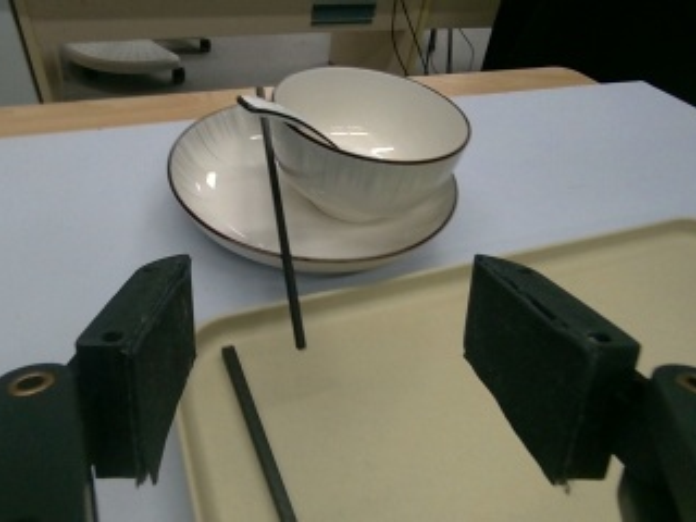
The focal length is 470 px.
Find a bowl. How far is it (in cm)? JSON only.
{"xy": [394, 125], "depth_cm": 31.1}
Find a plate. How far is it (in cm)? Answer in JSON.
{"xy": [218, 170], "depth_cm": 32.2}
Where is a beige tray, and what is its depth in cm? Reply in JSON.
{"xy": [396, 446], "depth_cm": 19.8}
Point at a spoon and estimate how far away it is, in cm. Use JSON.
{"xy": [262, 107], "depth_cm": 22.3}
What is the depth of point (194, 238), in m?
0.287
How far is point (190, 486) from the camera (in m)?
0.170
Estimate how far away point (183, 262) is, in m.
0.098
